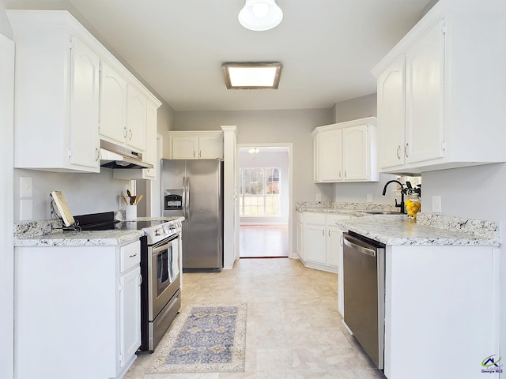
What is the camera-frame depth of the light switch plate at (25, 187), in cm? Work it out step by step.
Edge pixels: (26, 177), (26, 198)
Real size across the line of sight ≈ 13.4 cm
Size in the image = 198 - 177 = 21 px
Focal length ≈ 280 px
Distance = focal length * real size / size in the image = 280 * 13.4 / 21 = 178.7 cm
